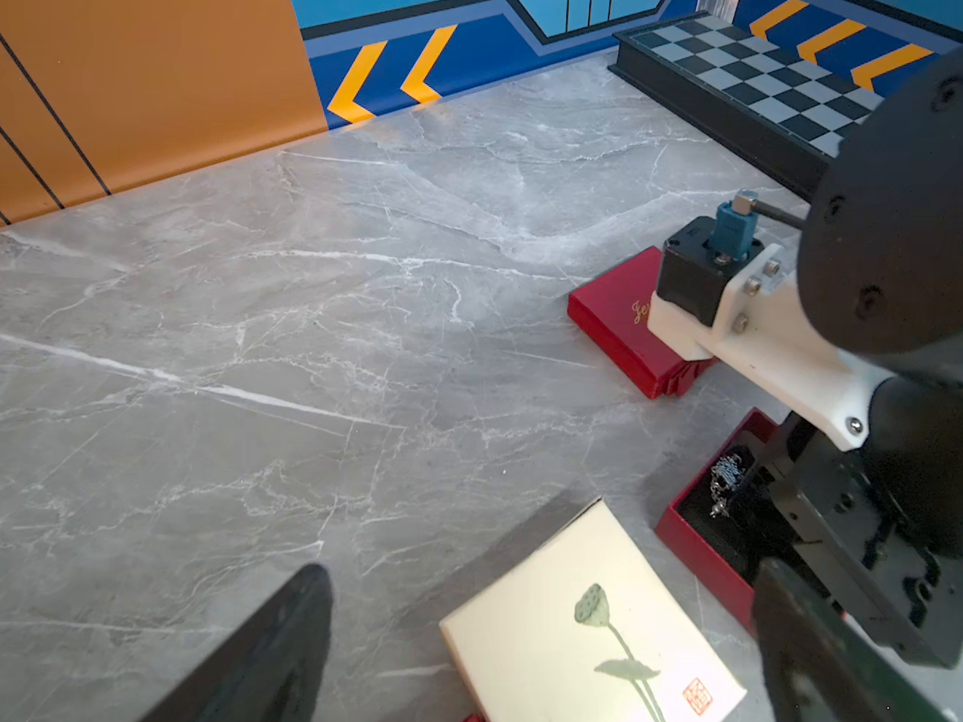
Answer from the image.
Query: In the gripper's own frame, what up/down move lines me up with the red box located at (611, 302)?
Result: Down 0.060 meters
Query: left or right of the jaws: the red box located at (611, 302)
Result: Right
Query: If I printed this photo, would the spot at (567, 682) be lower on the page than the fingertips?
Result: Yes
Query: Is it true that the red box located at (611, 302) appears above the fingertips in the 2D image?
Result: Yes
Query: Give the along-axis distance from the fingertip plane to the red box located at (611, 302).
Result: 0.241 meters
